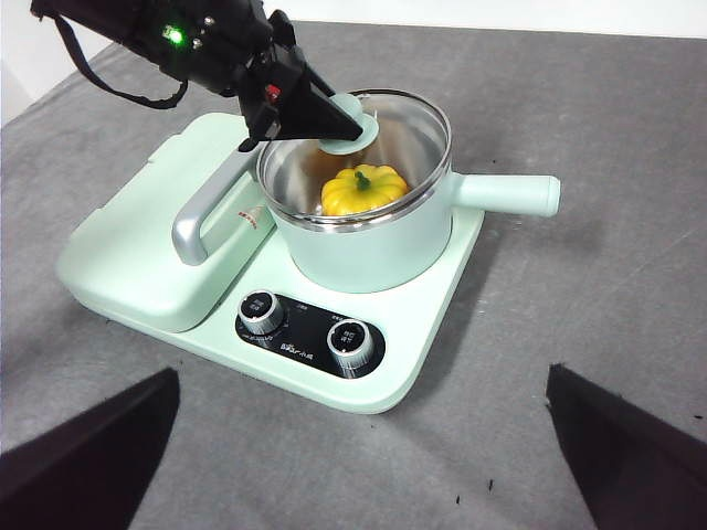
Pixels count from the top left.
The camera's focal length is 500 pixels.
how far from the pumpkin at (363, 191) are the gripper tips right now approximately 31.5 cm
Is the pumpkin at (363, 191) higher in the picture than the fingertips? yes
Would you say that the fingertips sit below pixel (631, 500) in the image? no
